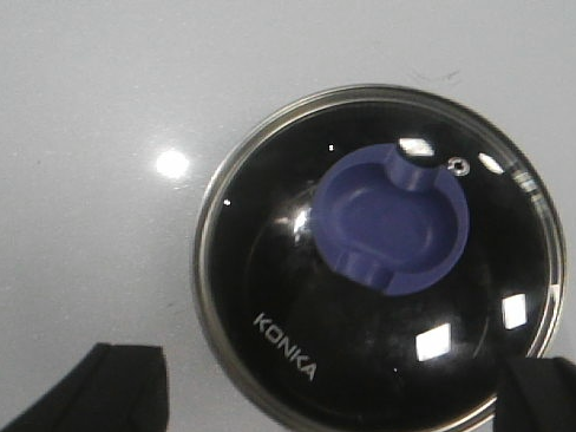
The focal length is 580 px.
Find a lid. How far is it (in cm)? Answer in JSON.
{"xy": [379, 248], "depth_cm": 22.4}
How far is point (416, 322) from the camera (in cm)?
25.1
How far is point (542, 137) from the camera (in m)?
0.386
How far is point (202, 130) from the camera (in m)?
0.384
